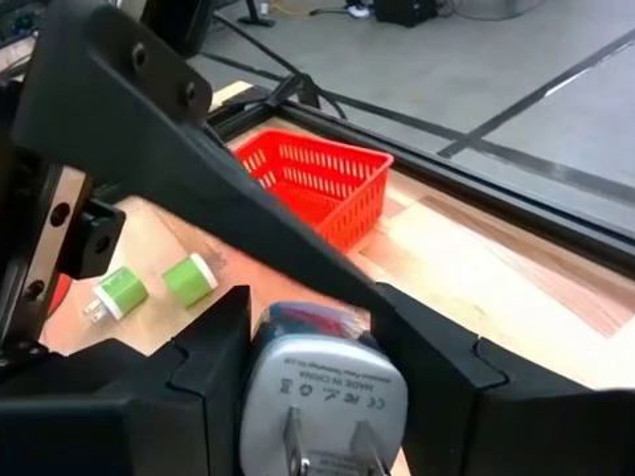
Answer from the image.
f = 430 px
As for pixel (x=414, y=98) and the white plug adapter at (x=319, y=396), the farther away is pixel (x=414, y=98).
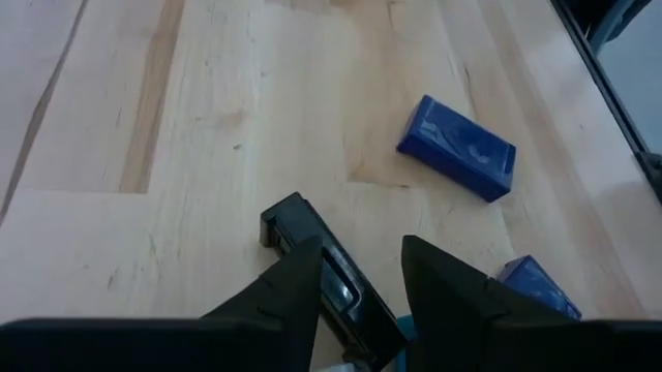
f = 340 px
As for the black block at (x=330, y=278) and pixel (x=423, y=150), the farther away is pixel (x=423, y=150).
